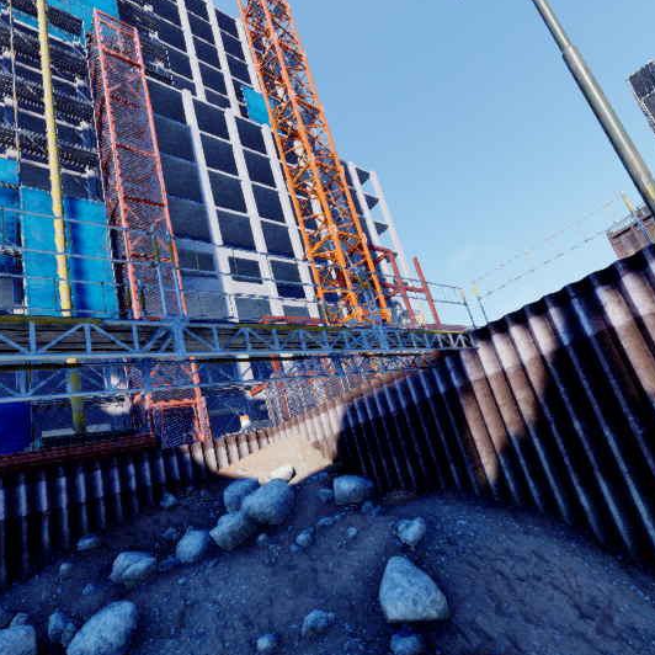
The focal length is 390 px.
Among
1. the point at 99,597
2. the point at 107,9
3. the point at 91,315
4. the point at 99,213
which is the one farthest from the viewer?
the point at 107,9

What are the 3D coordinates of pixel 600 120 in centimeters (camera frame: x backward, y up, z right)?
(-938, 493, 655)

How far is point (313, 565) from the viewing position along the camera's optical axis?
931 centimetres

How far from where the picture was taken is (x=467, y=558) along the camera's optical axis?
8.01 m

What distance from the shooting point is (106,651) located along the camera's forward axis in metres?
8.30

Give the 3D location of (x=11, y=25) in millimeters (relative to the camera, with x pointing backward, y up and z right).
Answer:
(-26590, 18605, -19466)

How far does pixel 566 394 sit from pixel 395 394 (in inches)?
200

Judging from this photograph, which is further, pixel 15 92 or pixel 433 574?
pixel 15 92

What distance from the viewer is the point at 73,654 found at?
817 cm

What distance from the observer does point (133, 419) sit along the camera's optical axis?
868 inches

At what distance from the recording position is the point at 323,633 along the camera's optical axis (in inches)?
283

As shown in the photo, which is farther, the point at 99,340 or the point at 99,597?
the point at 99,597

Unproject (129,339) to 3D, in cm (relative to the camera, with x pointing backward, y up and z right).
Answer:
(-562, -18, -272)

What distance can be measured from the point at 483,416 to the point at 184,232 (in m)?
31.3

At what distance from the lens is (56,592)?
1067 centimetres

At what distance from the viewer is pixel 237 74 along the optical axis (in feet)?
174

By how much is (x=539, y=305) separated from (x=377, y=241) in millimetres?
37514

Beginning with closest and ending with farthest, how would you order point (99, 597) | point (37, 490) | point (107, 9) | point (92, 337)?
1. point (92, 337)
2. point (99, 597)
3. point (37, 490)
4. point (107, 9)

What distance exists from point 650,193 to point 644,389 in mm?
3961

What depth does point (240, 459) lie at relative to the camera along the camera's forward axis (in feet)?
54.8

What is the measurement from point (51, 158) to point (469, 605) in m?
28.8

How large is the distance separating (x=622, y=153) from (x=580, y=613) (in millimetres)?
9718

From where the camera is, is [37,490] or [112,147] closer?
[37,490]
